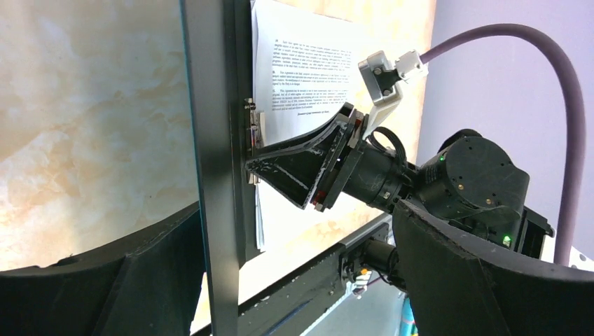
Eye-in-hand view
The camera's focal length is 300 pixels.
Question: What's the range from the camera to pixel (x=243, y=77)? (in inches)
Answer: 13.0 inches, roughly.

Question: Which sits in front relative to the camera, pixel (x=509, y=178) or pixel (x=331, y=43)?
Answer: It's pixel (x=509, y=178).

Question: Say how far pixel (x=364, y=317) is from pixel (x=531, y=197). (in inches)
Answer: About 19.1 inches, straight-line.

Question: Camera distance of pixel (x=364, y=317)? (in inches)
Answer: 28.4 inches.

Question: dist pixel (x=70, y=190) to pixel (x=331, y=43)? (in inches)
Answer: Roughly 14.1 inches in a straight line.

